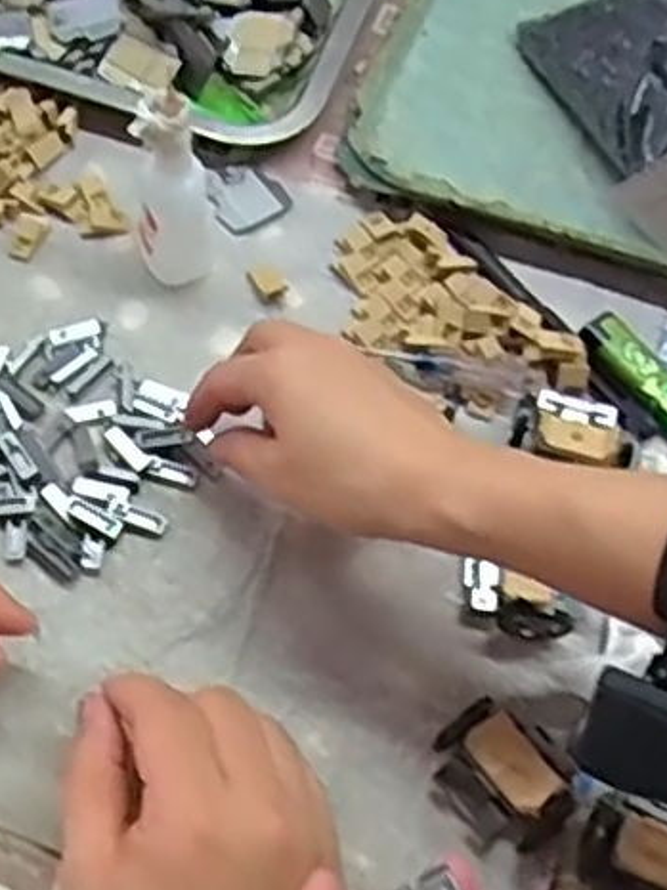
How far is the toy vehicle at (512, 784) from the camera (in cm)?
39.5
